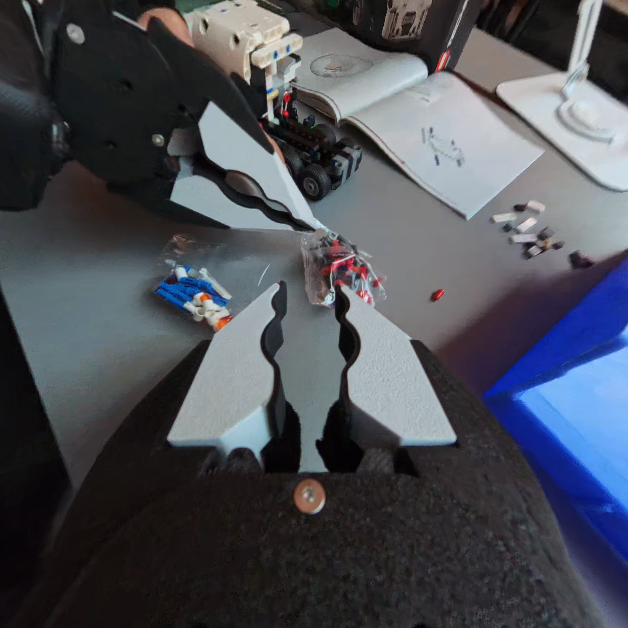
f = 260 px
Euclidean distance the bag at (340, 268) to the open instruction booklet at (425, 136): 233 mm
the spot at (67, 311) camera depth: 194 mm
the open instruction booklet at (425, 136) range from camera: 308 mm
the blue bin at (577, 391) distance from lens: 198 mm
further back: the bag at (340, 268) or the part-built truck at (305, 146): the part-built truck
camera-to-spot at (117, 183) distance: 157 mm
